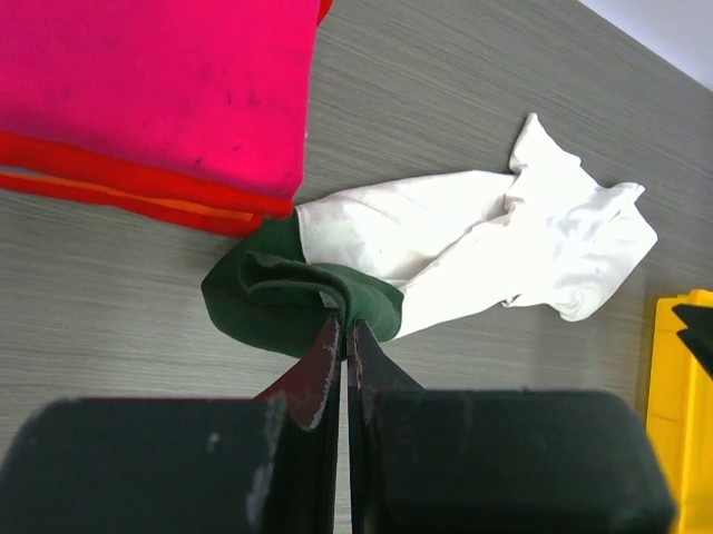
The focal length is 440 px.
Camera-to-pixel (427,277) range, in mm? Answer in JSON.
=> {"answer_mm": 428}
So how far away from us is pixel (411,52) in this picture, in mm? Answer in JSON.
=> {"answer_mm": 473}
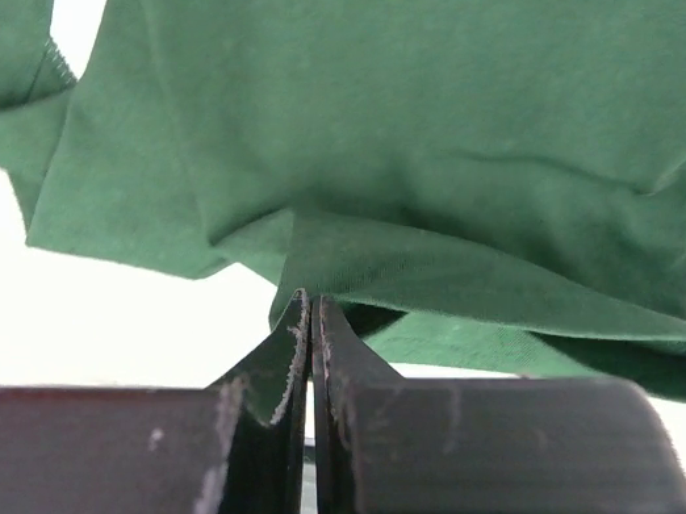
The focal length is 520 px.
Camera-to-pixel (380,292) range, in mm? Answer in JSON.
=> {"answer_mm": 167}
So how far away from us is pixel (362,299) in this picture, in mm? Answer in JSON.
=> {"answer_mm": 164}
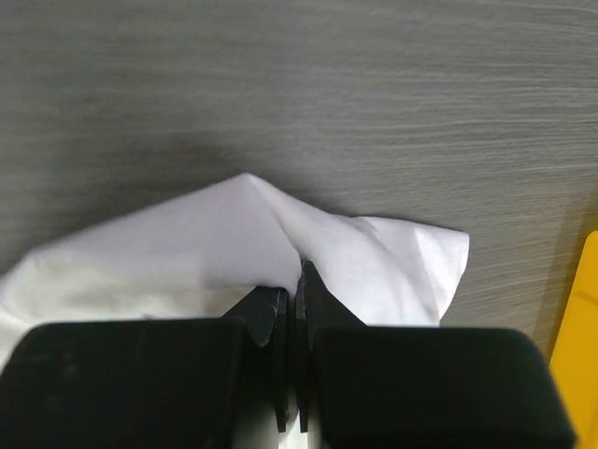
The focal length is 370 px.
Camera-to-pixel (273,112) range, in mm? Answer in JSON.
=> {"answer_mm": 184}
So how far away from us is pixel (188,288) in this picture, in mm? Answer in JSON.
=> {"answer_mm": 164}
